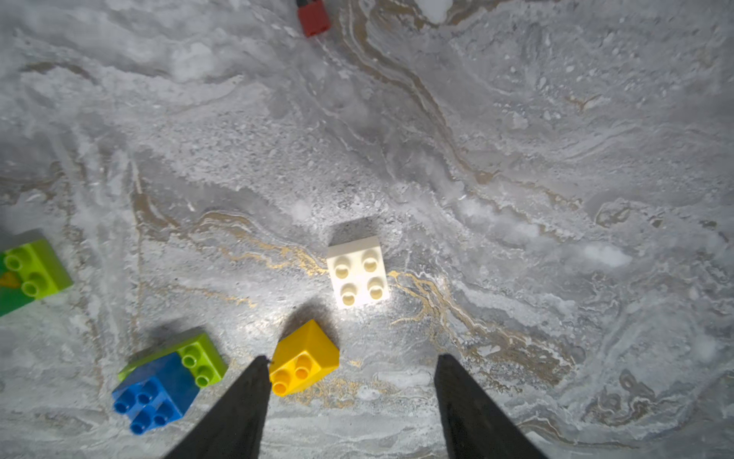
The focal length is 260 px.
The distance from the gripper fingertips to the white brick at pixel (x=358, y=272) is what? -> 5.8 centimetres.
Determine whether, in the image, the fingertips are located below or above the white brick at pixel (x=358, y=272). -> Below.
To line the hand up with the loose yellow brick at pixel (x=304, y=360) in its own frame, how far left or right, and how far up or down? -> 3.1 centimetres to the left, 4.5 centimetres down.
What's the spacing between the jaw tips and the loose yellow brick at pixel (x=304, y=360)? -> 6.7 centimetres.
